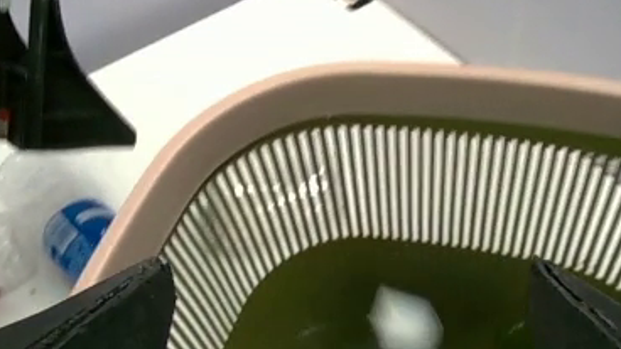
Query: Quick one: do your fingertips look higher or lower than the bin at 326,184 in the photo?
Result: lower
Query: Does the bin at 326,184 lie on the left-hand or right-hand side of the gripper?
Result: left
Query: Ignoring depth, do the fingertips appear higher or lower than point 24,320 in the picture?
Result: higher
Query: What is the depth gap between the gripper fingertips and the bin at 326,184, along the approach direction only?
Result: around 0.13 meters
